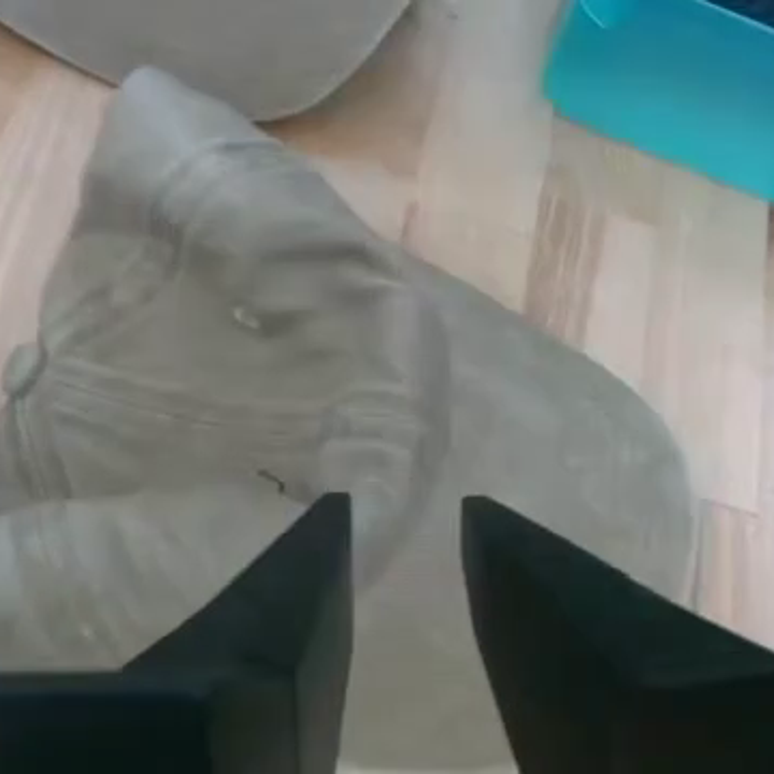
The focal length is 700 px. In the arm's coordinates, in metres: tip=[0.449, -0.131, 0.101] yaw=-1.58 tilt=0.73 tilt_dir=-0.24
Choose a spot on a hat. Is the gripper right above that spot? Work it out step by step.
Hat: at (265, 52)
Spot straight below the gripper: (298, 578)
Gap right in the picture ≈ -0.020 m
Gap up in the picture ≈ 0.168 m
Picture right, in the arm's axes = (cos(yaw), sin(yaw)) = (cos(-1.58), sin(-1.58)) = (-0.009, -1.000)
Picture up, in the arm's axes = (-sin(yaw), cos(yaw)) = (1.000, -0.009)
Move = gap right × picture right + gap up × picture up = -0.020 × (-0.009, -1.000) + 0.168 × (1.000, -0.009) = (0.168, 0.018) m
New position = tip + move = (0.449, -0.131) + (0.168, 0.018) = (0.617, -0.113) m
Length of the move = √(0.168² + 0.018²) = 0.169 m
Lined up (within 0.02 m)? 0.169 ≥ 0.02, so no
